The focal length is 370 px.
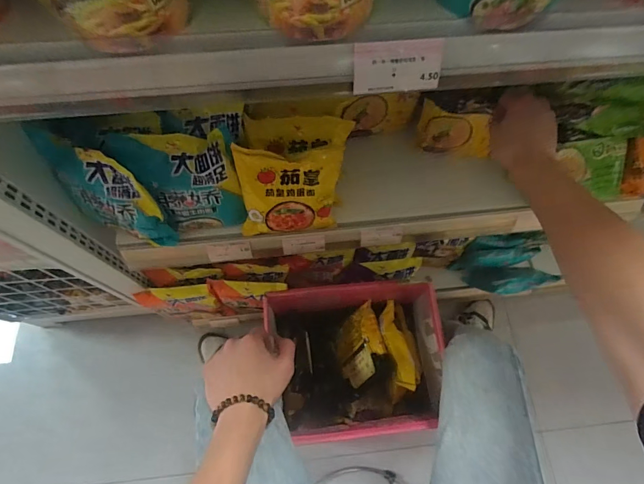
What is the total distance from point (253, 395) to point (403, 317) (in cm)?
40.5

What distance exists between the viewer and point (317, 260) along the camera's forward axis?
814mm

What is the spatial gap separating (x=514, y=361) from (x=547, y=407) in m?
0.67

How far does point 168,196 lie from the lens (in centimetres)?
51.3

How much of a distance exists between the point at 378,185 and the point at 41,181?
565 mm

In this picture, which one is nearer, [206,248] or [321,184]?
[321,184]

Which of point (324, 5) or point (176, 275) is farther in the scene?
point (176, 275)

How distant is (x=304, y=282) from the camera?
2.810 ft

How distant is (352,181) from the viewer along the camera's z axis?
0.75m

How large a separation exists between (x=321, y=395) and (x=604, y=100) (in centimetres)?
70.6

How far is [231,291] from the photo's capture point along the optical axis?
78.2 centimetres

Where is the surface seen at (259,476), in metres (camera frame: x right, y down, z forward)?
(-0.071, 0.268, 0.424)

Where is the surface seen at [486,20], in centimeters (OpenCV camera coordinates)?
(12.2, -16.5, 27.6)

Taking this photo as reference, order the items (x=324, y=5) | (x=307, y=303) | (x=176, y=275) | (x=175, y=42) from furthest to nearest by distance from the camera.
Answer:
(x=176, y=275) → (x=307, y=303) → (x=175, y=42) → (x=324, y=5)

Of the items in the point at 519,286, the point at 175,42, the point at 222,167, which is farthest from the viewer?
the point at 519,286

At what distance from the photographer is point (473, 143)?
0.60 meters

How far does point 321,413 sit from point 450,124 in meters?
0.62

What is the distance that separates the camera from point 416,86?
301 millimetres

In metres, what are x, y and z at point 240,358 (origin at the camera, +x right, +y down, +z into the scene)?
(-0.097, 0.139, 0.444)

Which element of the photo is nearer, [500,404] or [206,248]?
[500,404]

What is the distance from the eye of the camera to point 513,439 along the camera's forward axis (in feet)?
1.48

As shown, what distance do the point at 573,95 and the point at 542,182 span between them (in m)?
0.21

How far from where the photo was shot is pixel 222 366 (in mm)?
450
